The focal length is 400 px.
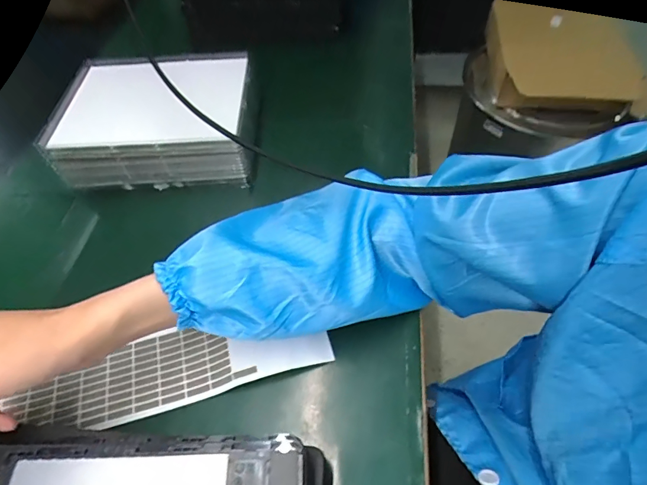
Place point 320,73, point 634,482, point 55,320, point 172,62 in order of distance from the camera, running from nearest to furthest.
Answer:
point 634,482 → point 55,320 → point 172,62 → point 320,73

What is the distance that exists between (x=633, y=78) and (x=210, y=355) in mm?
917

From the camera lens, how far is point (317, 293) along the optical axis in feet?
0.949

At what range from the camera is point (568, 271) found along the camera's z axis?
0.786 feet

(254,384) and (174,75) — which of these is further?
(174,75)

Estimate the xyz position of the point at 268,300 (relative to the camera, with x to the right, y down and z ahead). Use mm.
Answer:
(-39, 41, 282)

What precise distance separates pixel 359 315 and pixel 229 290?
0.337ft

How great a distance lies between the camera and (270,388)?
0.322 m

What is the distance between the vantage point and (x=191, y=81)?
0.516 metres

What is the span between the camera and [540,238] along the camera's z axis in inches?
9.71

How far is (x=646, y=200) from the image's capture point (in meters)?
0.200

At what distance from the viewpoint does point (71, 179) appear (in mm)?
440

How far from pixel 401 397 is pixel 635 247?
192 mm

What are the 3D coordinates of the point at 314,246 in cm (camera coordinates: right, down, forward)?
(-0.7, 0.3, 29.2)

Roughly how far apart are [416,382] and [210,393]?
0.550ft

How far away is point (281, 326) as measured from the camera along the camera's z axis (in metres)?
0.293

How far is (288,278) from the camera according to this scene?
0.281 metres

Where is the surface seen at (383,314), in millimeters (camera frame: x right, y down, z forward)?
(50, 60, 328)

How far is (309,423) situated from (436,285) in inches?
5.92

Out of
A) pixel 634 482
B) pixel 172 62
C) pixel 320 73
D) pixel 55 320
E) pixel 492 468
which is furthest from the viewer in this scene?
pixel 320 73

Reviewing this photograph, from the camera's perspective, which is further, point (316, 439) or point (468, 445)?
point (468, 445)

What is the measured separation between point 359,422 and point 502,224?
0.182m

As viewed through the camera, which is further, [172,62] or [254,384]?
[172,62]
